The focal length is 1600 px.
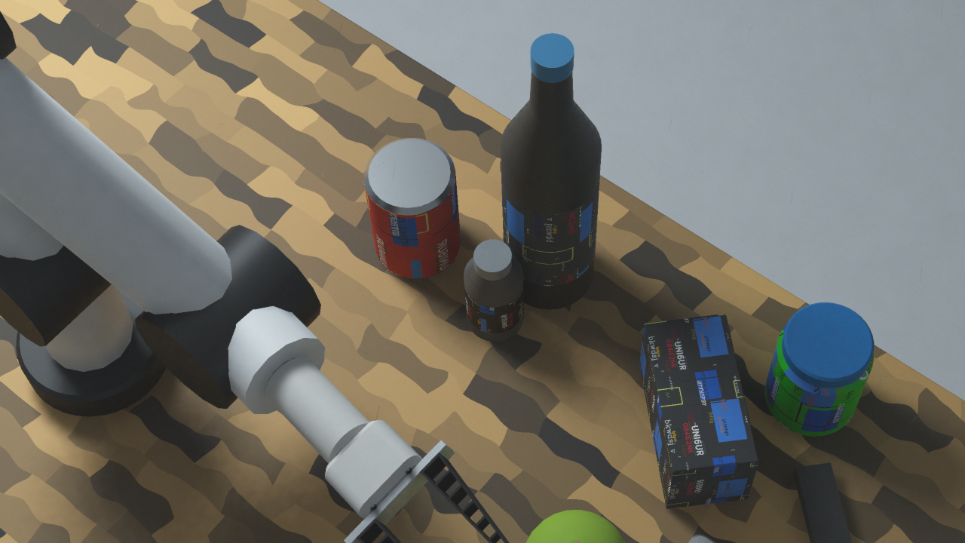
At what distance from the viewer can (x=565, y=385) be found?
130.4 centimetres

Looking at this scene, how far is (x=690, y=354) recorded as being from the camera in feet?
4.041

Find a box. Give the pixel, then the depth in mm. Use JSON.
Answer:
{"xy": [697, 411], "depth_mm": 1207}

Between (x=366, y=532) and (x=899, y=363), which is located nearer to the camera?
(x=366, y=532)

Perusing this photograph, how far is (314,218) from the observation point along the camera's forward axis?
4.565ft

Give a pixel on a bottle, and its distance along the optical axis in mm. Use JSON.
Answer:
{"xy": [551, 182], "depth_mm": 1175}

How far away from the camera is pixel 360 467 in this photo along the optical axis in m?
1.086

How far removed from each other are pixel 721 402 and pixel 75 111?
652 millimetres

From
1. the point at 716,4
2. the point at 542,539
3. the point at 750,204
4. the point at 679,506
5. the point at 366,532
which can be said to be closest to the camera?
the point at 366,532

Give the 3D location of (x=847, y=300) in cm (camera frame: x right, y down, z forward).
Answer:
(49.3, 3.9, 215.5)

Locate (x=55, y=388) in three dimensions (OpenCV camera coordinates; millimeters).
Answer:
(-341, 93, 1277)

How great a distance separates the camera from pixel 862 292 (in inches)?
85.09

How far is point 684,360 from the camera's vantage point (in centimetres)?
122.9

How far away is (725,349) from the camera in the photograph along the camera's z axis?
1.233 meters

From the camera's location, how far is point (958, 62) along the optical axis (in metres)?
2.349

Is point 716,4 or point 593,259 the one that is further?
point 716,4

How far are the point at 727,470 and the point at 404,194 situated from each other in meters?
0.331

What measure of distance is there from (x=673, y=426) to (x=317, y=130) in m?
0.447

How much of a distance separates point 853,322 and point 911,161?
3.672 ft
